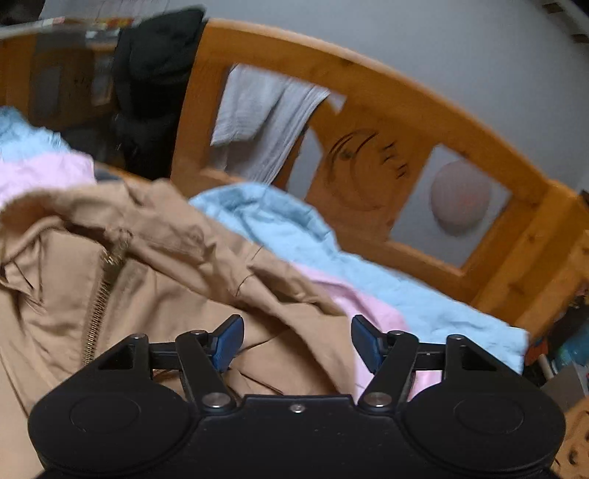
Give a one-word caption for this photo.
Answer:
Bedroom
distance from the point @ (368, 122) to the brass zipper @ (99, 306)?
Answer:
Approximately 30.4cm.
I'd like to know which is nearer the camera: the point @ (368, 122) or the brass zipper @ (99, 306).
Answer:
The brass zipper.
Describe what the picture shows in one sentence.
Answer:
A black gripper with blue-tipped fingers is in front of a crumpled tan garment lying on blue and pink bedding, with a wooden rail behind it.
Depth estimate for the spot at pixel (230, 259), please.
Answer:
Approximately 18.1cm.
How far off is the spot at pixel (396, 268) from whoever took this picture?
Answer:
Approximately 35.6cm.
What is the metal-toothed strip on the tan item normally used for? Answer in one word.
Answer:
Fastening
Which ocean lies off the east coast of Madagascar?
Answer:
The Indian Ocean lies off the east coast of Madagascar.
